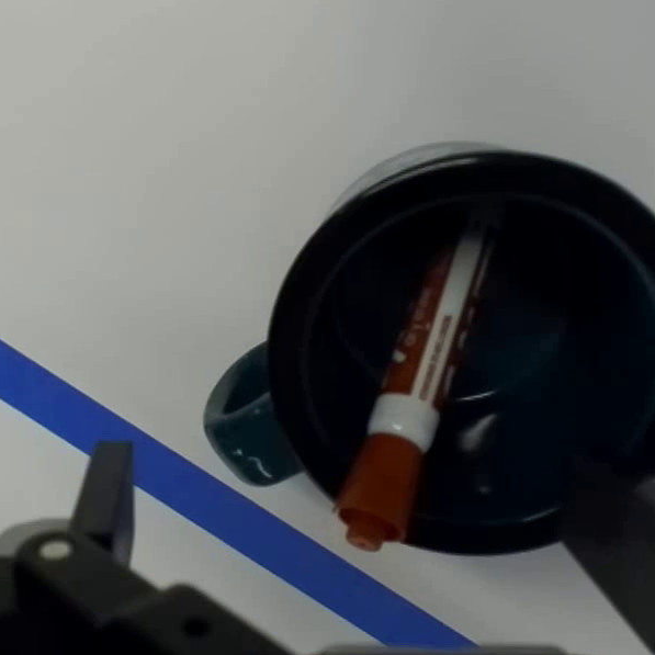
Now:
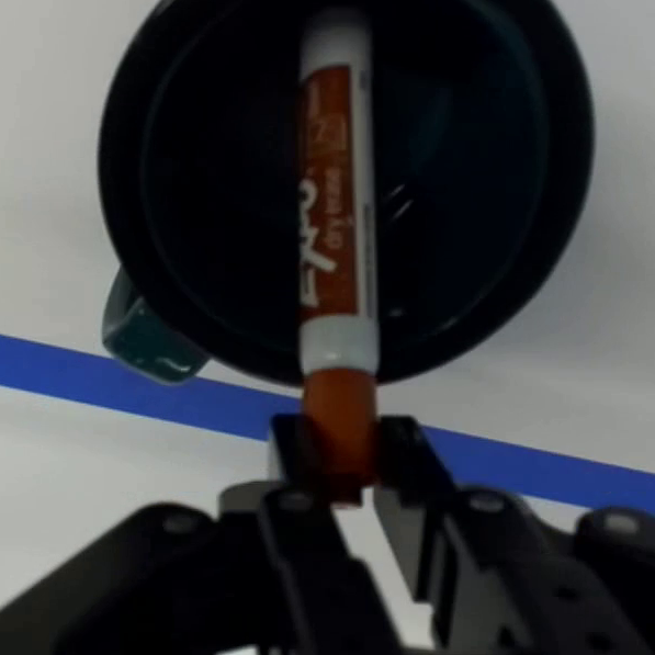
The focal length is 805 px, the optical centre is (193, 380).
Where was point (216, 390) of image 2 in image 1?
[262, 516]
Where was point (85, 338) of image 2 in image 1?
[164, 428]
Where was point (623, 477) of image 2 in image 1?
out of view
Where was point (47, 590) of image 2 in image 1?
on the gripper
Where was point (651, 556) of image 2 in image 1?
on the gripper
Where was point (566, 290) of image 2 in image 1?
hidden
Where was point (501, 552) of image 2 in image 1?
on the gripper
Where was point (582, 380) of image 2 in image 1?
[595, 626]
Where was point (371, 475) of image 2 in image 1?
on the gripper
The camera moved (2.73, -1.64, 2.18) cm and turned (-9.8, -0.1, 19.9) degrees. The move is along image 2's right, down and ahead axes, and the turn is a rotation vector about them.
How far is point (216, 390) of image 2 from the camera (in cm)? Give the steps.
Match in image 1: (262, 516)
Lens distortion: small
With the camera's turn undone = (262, 516) rotated by (9.8, 0.1, -19.9) degrees = (281, 348)
Shift in x = 281 − 216 = 65 px
Pixels from centre = 281 − 193 = 88 px
Depth = (focal length × move right − pixels from centre × move ahead) / shift = (805 × 2.73 − 88 × 2.18) / 65 = (2197.65 − 191.84) / 65 = 2005.81 / 65 = 30.9 cm
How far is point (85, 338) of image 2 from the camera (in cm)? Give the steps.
Match in image 1: (164, 428)
Lens distortion: small
With the camera's turn undone = (164, 428) rotated by (9.8, 0.1, -19.9) degrees = (160, 299)
Shift in x = 160 − 85 = 75 px
Pixels from centre = 160 − 193 = -33 px
Depth = (focal length × move right − pixels from centre × move ahead) / shift = (805 × 2.73 − (-33) × 2.18) / 75 = (2197.65 − (-71.94)) / 75 = 2269.59 / 75 = 30.3 cm
